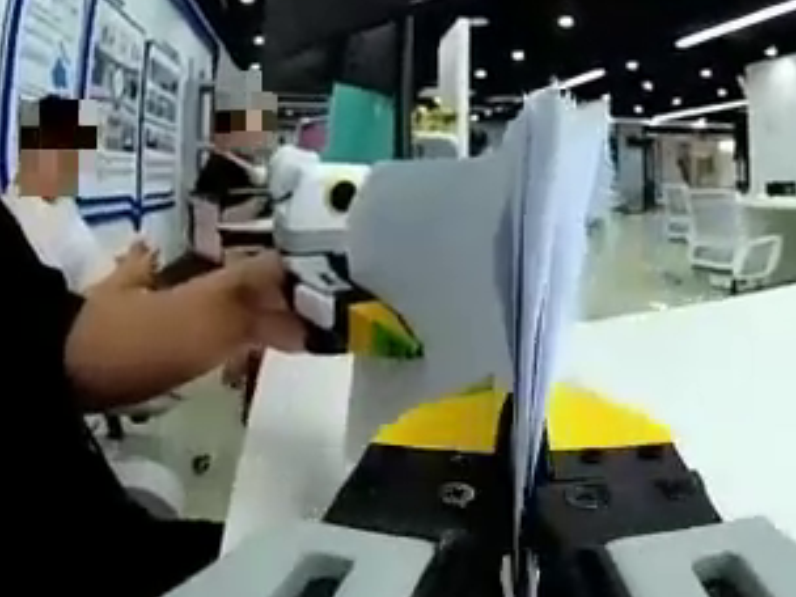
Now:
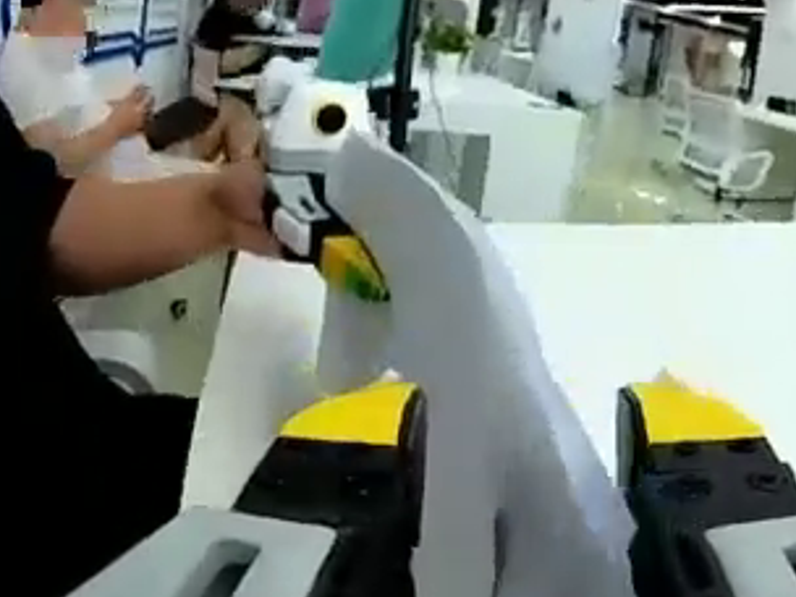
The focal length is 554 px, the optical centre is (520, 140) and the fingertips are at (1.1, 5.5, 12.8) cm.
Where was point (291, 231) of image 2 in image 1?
[315, 305]
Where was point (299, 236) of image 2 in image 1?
[323, 309]
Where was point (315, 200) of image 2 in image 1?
[335, 274]
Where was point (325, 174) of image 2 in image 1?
[344, 252]
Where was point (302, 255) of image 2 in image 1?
[327, 329]
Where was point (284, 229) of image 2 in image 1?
[306, 303]
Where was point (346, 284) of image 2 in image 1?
[376, 348]
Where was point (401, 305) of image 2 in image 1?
[433, 357]
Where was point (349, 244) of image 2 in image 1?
[374, 308]
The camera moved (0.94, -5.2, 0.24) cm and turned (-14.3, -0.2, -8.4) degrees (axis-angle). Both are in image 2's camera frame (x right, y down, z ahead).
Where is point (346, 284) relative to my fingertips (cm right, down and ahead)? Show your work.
Same point in image 1: (376, 348)
Lens distortion: noticeable, but triangulation still works here
Corrected for the turn = (376, 348) rotated by (14.3, 0.2, 8.4) degrees = (368, 180)
Shift in y = 180 - 284 = -104 px
Pixels from centre = 180 - 140 = 40 px
Depth = (focal length * move down - pixels from centre * move ahead) / shift = (554 * (-5.2) - 40 * 0.24) / (-104) = (-2880.8 - 9.6) / (-104) = -2890.4 / (-104) = 27.8 cm
Right of the camera ≈ -9.3 cm
Down from the camera ≈ 7.7 cm
Offset = (right, down, depth) - fingertips = (-9.3, 7.7, 27.8) - (1.1, 5.5, 12.8) = (-10.4, 2.2, 15.0) cm
Would the fingertips close on that exact spot? no
